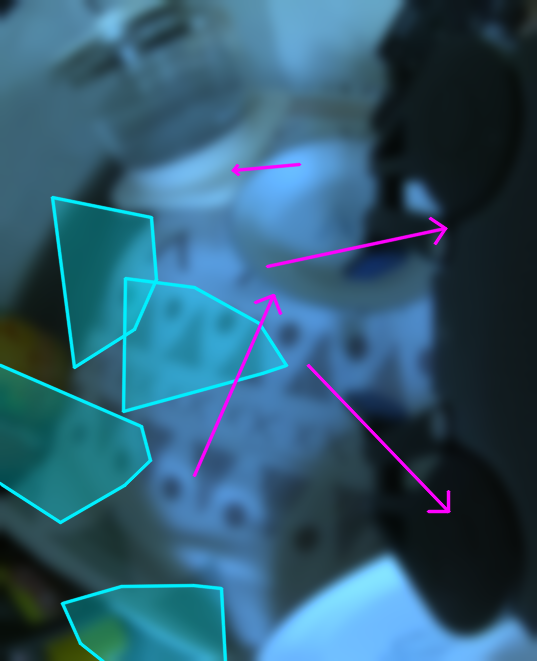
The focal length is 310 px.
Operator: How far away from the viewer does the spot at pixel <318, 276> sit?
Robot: approx. 21.3 centimeters
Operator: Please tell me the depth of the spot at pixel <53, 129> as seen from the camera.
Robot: approx. 20.1 centimeters
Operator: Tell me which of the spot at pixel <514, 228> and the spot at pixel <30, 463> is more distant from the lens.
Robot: the spot at pixel <30, 463>
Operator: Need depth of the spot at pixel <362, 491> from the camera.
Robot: approx. 15.6 centimeters
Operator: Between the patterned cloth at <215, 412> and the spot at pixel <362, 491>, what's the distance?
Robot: approx. 10.4 centimeters
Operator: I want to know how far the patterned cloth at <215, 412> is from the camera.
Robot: approx. 19.1 centimeters
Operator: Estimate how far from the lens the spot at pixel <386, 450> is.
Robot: approx. 8.2 centimeters
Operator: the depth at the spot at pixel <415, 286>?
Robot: approx. 19.0 centimeters
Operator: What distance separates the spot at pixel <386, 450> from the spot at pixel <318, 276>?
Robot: approx. 15.1 centimeters
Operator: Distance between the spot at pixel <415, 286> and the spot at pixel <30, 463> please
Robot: approx. 33.8 centimeters
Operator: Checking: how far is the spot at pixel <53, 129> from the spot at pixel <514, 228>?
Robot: approx. 37.3 centimeters
